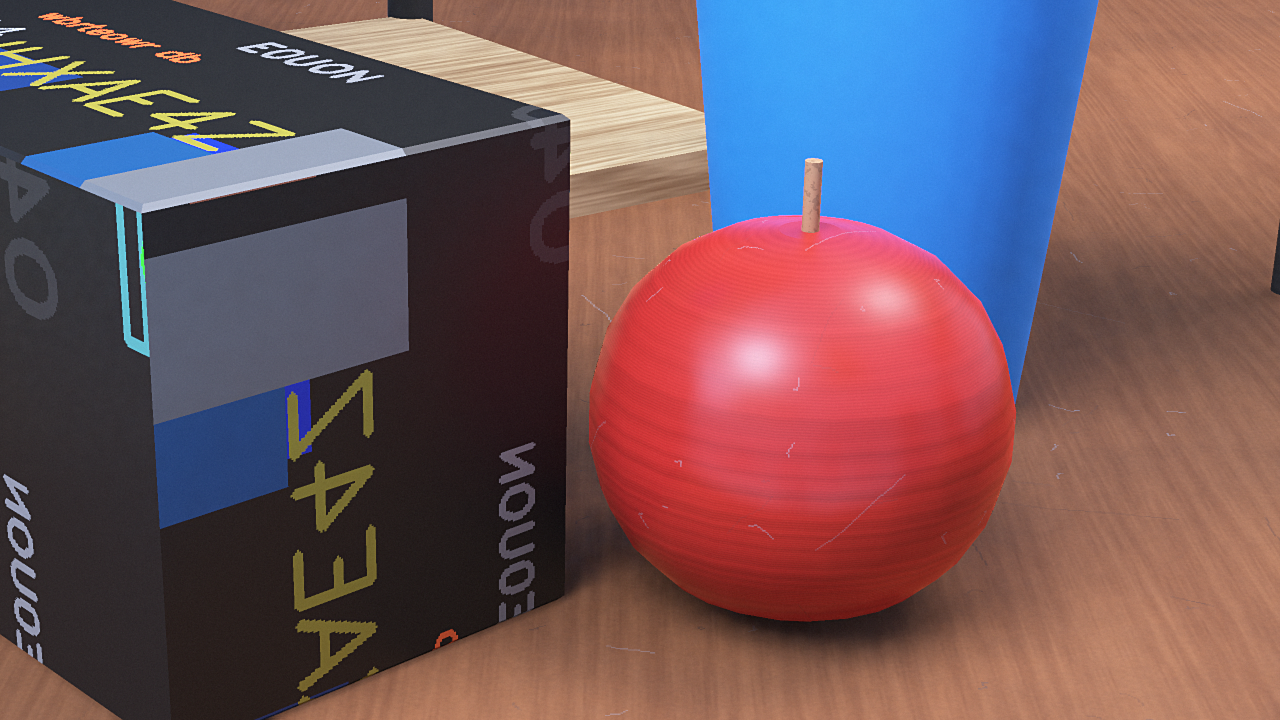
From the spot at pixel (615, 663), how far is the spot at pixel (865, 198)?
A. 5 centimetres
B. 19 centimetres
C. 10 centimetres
C
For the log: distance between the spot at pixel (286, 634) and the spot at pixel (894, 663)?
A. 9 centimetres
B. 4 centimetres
A
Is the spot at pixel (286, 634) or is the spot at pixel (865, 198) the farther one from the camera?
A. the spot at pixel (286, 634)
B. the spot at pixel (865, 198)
B
